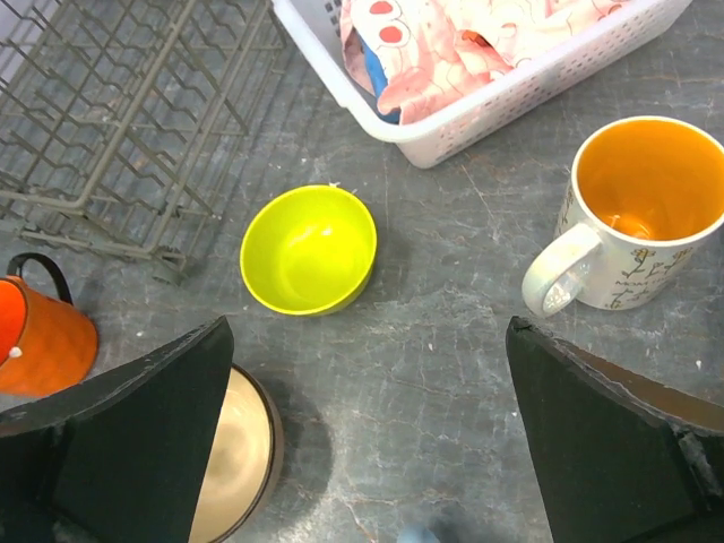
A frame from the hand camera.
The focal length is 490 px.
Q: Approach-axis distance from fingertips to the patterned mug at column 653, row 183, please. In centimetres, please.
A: 17.3 cm
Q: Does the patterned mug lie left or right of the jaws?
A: right
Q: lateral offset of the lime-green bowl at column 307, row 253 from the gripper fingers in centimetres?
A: left: 5.7 cm
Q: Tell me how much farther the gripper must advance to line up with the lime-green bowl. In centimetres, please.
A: 20.7 cm
